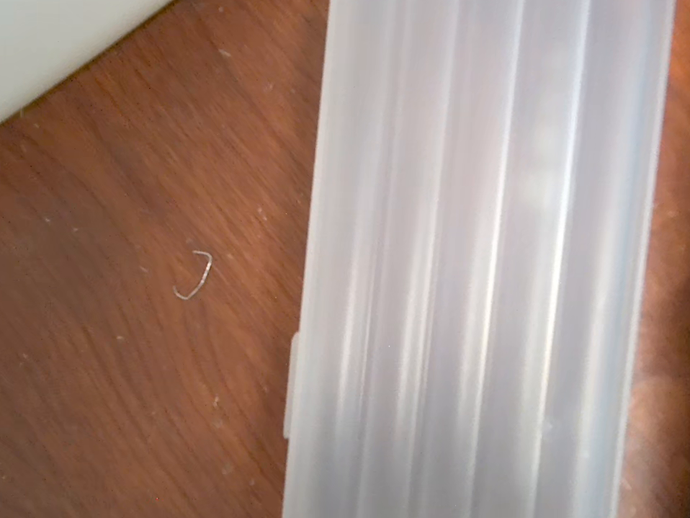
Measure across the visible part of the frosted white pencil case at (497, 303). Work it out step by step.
Physical span: about 8.3 cm
Opposite edges: (303, 282), (638, 319)
Span in pixels = sqrt((638 - 303)^2 + (319 - 282)^2) = 337 px
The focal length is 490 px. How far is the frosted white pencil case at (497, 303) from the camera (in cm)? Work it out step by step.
Distance from the camera = focal length * physical span / span in pixels = 490 * 8.3 / 337 = 12.1 cm
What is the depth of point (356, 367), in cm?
12.3
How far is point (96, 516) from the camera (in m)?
0.139
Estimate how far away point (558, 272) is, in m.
0.118
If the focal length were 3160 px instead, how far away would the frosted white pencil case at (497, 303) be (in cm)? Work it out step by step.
Distance from the camera = focal length * physical span / span in pixels = 3160 * 8.3 / 337 = 77.8 cm
